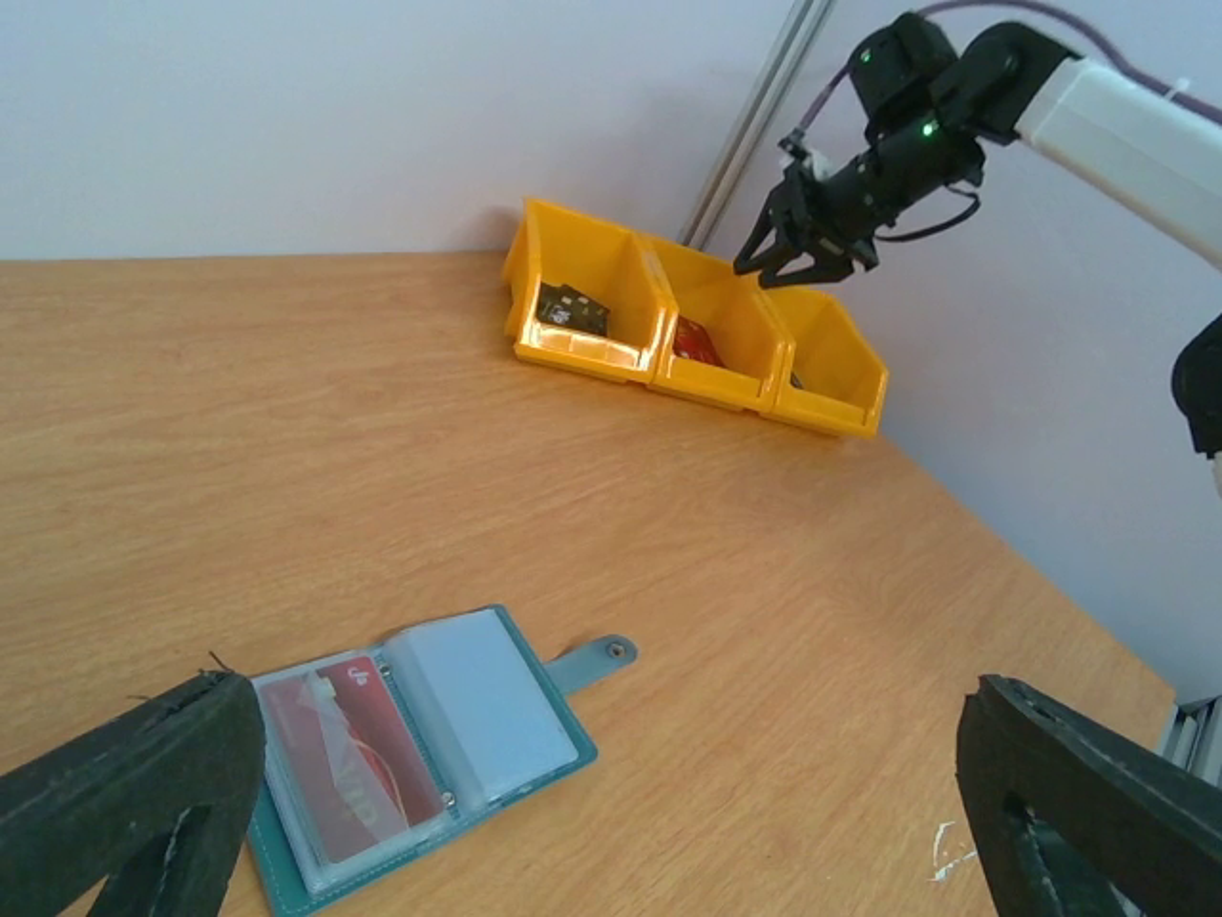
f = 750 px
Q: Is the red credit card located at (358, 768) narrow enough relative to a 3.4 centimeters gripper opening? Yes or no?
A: no
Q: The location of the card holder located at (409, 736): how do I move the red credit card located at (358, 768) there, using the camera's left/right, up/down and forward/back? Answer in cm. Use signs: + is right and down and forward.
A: 1.7, -0.6, 2.2
